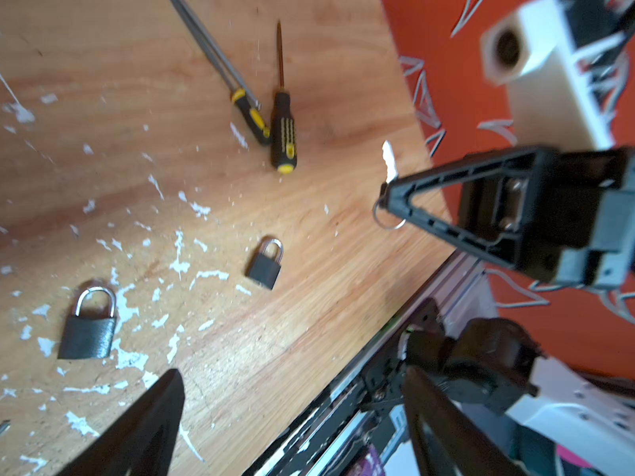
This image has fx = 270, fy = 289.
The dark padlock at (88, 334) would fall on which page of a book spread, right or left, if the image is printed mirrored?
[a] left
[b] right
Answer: b
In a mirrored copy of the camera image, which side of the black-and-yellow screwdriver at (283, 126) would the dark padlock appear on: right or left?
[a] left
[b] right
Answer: b
